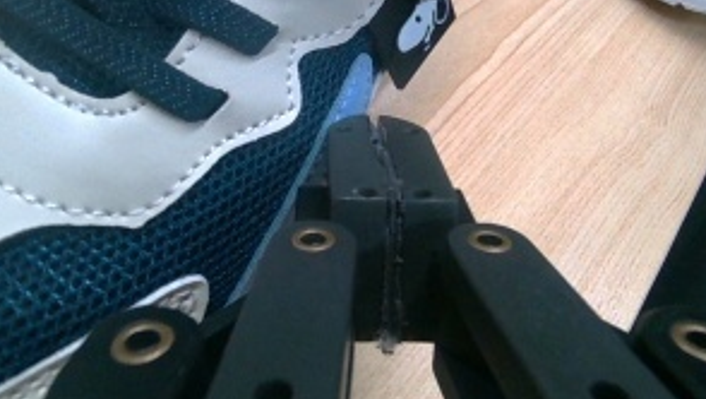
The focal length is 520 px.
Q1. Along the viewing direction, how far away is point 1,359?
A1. Its depth is about 3.3 inches.

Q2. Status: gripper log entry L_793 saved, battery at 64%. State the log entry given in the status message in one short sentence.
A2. The log entry is L_793.

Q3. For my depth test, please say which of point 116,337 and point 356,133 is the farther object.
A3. The farther one is point 356,133.

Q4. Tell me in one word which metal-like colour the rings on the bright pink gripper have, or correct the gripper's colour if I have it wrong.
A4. Black

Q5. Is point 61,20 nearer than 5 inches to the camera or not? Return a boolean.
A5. true

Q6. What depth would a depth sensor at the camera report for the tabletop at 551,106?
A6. Close to 7.4 inches.

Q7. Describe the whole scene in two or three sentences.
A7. A black gripper with its jaws closed reaches in from the bottom of the view over a light wood-grain surface. A white and dark teal shoe with stitched edges and mesh panels fills the left side. A black tag with a white cartoon design is near the top, and part of a pale object shows in the top right corner.

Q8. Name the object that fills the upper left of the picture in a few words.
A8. A white and teal shoe

